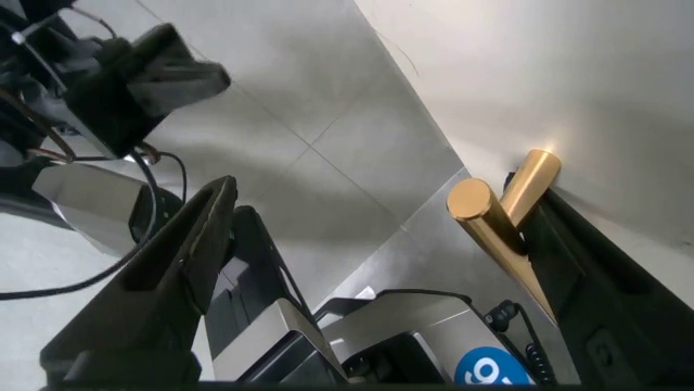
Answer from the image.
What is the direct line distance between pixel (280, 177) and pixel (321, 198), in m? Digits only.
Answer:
0.117
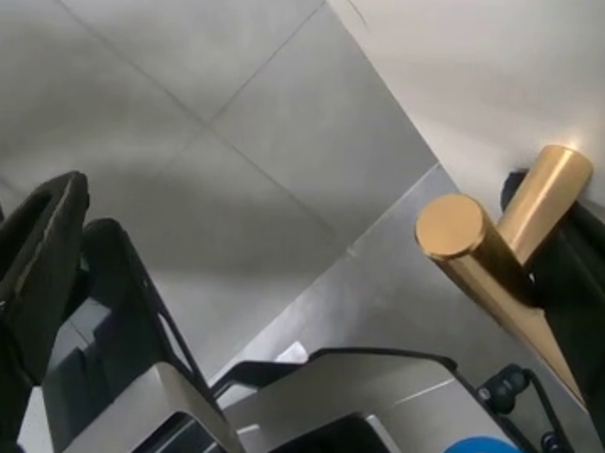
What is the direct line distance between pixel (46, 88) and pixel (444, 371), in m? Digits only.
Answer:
0.524
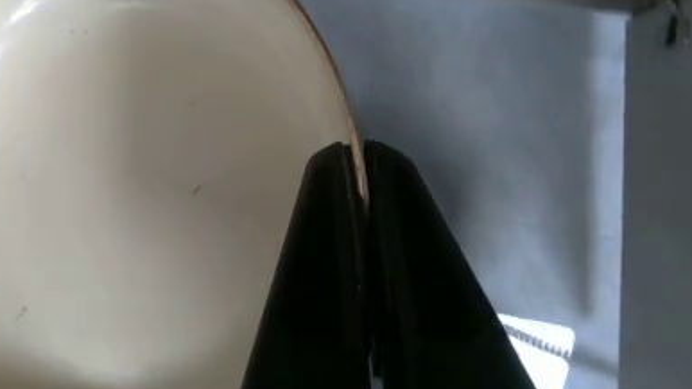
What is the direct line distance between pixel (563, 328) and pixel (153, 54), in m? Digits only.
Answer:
0.738
